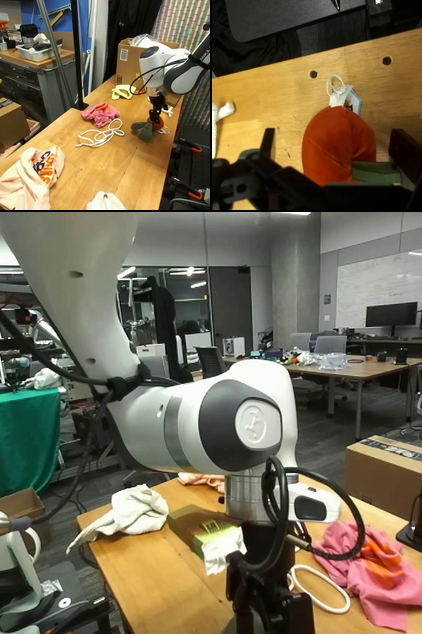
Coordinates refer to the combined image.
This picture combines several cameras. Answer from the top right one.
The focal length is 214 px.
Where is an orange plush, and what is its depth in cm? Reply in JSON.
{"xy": [336, 131], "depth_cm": 17.8}
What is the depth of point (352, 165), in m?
0.174
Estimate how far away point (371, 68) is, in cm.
23.3
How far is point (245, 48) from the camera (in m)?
1.328
